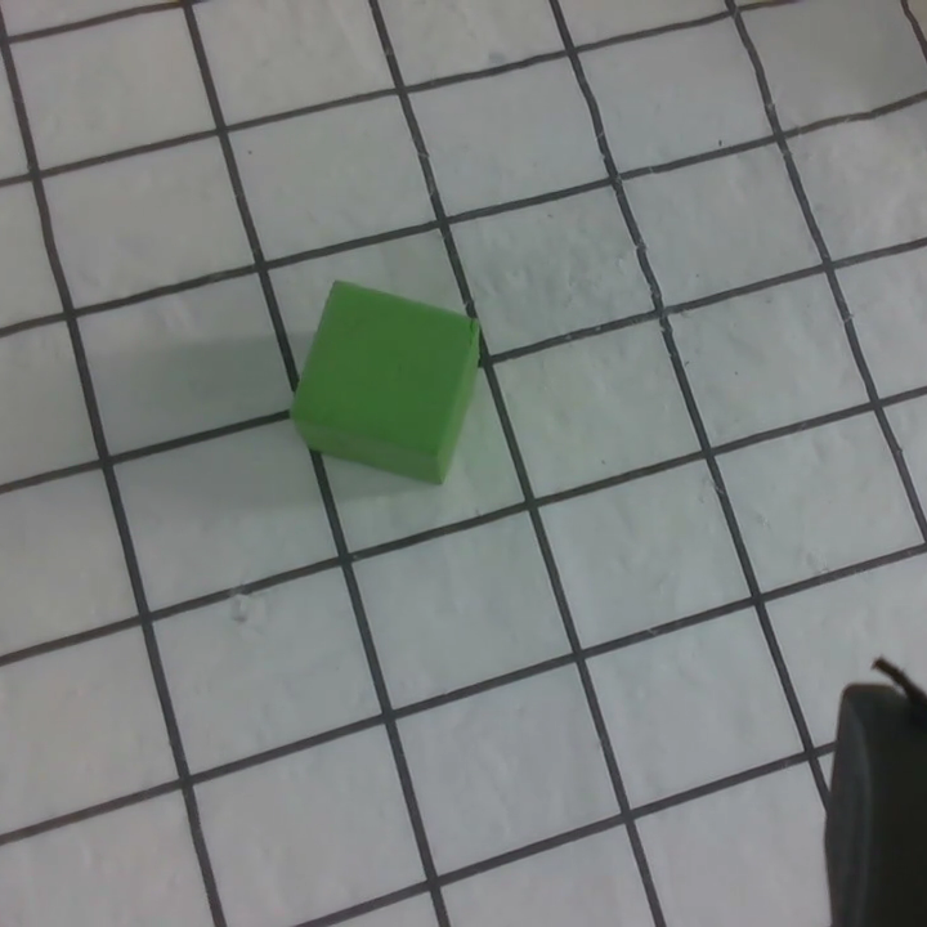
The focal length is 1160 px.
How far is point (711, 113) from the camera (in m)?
0.33
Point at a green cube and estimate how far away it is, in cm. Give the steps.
Position in the image: (386, 379)
Edges: (305, 358), (469, 403)
Size in pixels = sqrt((469 - 305)^2 + (403 - 358)^2) = 170 px
Actual size: about 3.8 cm
Distance = focal length * actual size / size in pixels = 1160 * 3.8 / 170 = 25.9 cm
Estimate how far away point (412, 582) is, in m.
0.29
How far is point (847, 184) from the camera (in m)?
0.33
